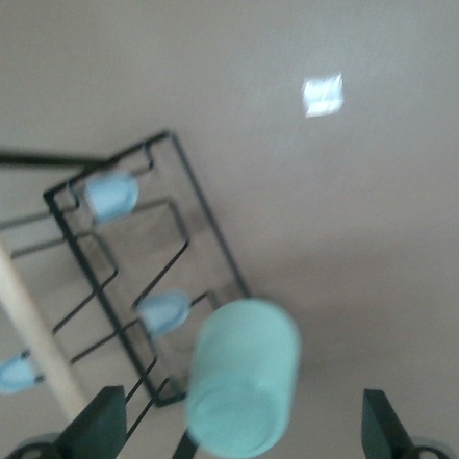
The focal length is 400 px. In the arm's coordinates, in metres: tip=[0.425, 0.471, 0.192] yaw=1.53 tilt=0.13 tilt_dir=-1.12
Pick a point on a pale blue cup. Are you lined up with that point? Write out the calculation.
Pale blue cup: pixel (247, 351)
Going straight down, the gripper lands at: (285, 278)
Gap right in the image ~ -0.016 m
Gap up in the image ~ -0.019 m
Image right, in the arm's axes = (cos(yaw), sin(yaw)) = (cos(1.53), sin(1.53)) = (0.041, 0.999)
Image up, in the arm's axes = (-sin(yaw), cos(yaw)) = (-0.999, 0.041)
Move = gap right * image right + gap up * image up = -0.016 * (0.041, 0.999) + (-0.019) * (-0.999, 0.041) = (0.018, -0.017) m
Goal = tip + move = (0.425, 0.471) + (0.018, -0.017) = (0.443, 0.454) m
Length of the move = sqrt(0.018**2 + (-0.017)**2) = 0.025 m
Lined up (within 0.02 m)? 0.025 >= 0.02, so no
